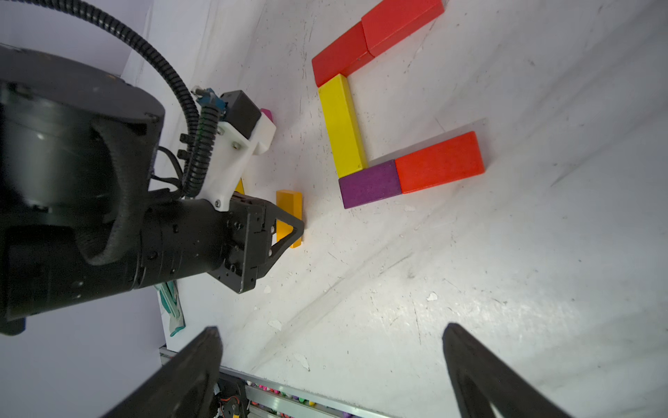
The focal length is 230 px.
- the long yellow block at column 341, row 127 grip opening: 31 mm
- the long yellow block at column 341, row 127 maximum length: 91 mm
- distance camera to the purple block at column 371, row 185: 216 mm
- Euclidean the orange block at column 288, row 202–the red-orange block at column 439, row 162: 168 mm
